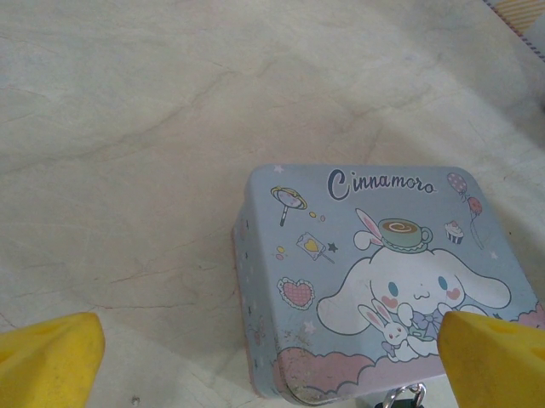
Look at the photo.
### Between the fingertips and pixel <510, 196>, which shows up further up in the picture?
pixel <510, 196>

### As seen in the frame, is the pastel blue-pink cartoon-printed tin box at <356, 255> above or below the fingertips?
above

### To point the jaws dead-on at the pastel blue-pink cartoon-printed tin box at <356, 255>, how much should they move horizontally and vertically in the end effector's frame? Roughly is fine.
5 cm to the right, 4 cm down

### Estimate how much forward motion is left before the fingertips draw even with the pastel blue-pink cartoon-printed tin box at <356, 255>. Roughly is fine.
9 cm

